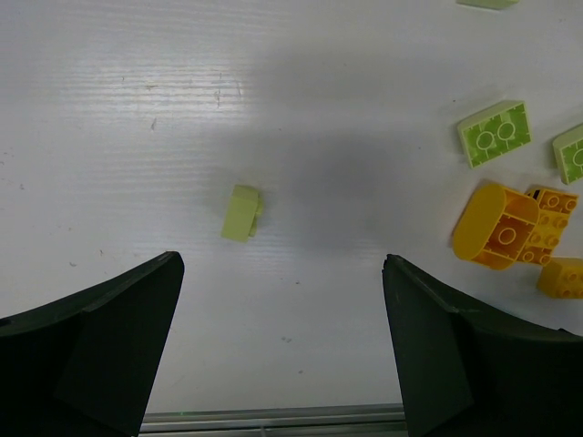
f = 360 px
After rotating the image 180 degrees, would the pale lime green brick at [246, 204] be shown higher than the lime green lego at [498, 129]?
Yes.
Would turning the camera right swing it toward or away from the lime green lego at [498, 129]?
Toward.
